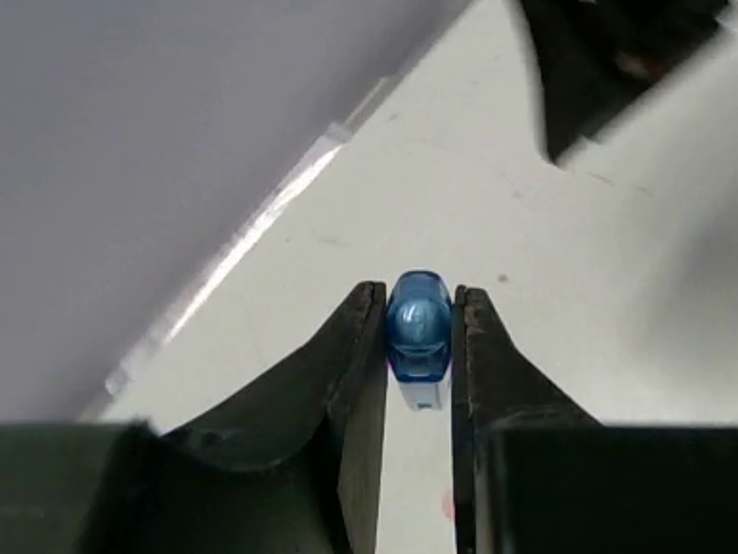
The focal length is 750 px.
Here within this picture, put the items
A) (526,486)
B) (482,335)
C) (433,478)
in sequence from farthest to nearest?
(433,478) → (482,335) → (526,486)

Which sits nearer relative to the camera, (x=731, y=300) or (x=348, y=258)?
(x=731, y=300)

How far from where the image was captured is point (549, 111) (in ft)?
1.120

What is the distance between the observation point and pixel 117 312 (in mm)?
691

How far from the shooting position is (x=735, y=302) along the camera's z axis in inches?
19.24

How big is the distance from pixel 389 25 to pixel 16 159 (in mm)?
351

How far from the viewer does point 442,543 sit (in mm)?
513

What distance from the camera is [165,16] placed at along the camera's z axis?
571mm

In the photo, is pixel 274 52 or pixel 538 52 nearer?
pixel 538 52

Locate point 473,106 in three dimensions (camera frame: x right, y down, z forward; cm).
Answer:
(9.3, -15.2, 65.4)

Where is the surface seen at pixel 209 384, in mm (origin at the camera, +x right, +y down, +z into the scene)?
(-131, 89, 652)

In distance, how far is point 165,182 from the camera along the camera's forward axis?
650mm

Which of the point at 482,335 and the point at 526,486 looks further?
the point at 482,335

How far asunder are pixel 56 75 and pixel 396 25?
0.322 metres

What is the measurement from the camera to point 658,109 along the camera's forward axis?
22.55 inches

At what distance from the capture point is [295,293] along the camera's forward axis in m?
0.653

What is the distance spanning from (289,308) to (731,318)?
349mm

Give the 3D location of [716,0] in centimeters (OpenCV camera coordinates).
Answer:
(14.9, -11.8, 30.0)

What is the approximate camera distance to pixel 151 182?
0.642m

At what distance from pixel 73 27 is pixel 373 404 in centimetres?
50.5

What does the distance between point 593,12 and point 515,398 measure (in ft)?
0.824

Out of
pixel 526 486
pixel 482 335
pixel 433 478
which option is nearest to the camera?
pixel 526 486

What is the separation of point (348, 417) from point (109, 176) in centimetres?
57.0
